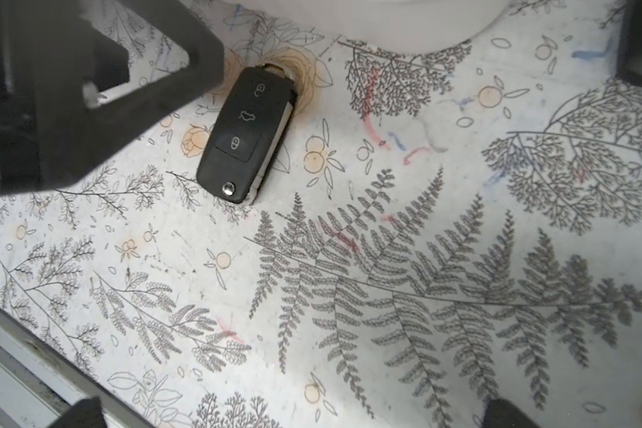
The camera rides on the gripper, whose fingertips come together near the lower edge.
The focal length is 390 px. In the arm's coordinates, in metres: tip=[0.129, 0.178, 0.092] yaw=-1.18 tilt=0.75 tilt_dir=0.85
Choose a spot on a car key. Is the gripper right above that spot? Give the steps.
Car key: pixel (256, 112)
Where the gripper would land: (365, 361)
Offset right in the image ~ -0.046 m
Offset up in the image ~ 0.107 m
Image right, in the arm's axes = (cos(yaw), sin(yaw)) = (cos(-1.18), sin(-1.18)) = (0.381, -0.925)
Image up, in the arm's axes = (-sin(yaw), cos(yaw)) = (0.925, 0.381)
Move = offset right * image right + offset up * image up = -0.046 * (0.381, -0.925) + 0.107 * (0.925, 0.381) = (0.081, 0.083) m
Target = tip + move = (0.129, 0.178) + (0.081, 0.083) = (0.210, 0.261) m
Length of the move = sqrt(0.081**2 + 0.083**2) = 0.116 m
Lined up (within 0.02 m)? 0.116 >= 0.02, so no
